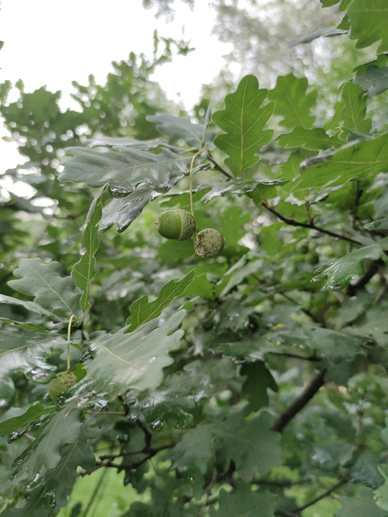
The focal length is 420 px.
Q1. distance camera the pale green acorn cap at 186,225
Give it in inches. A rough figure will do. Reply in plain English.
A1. The camera sees the pale green acorn cap at 186,225 at a depth of 8 inches.

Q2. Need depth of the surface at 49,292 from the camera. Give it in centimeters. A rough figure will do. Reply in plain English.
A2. The camera sees the surface at 49,292 at a depth of 21 centimeters.

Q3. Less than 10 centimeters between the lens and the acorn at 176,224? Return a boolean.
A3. false

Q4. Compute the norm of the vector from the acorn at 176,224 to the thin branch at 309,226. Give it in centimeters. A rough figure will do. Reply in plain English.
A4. In the real scene, the acorn at 176,224 and the thin branch at 309,226 are separated by 7 centimeters, point to point.

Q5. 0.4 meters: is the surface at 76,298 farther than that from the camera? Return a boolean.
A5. false

